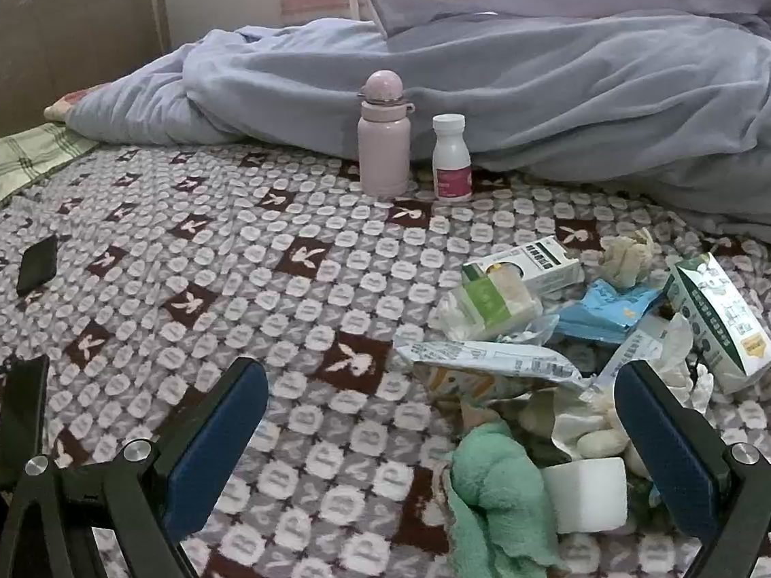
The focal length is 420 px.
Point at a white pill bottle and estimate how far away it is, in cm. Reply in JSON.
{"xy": [452, 167], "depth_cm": 51.0}
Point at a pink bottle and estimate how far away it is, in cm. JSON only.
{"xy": [384, 112], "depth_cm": 48.8}
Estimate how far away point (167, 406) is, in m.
0.268
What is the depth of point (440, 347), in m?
0.263
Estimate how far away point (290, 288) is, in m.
0.400
